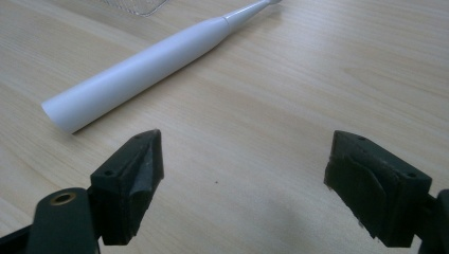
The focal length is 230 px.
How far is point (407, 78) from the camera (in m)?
0.195
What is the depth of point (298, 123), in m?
0.168
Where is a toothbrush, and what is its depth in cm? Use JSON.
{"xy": [85, 102], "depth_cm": 15.4}
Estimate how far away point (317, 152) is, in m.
0.156
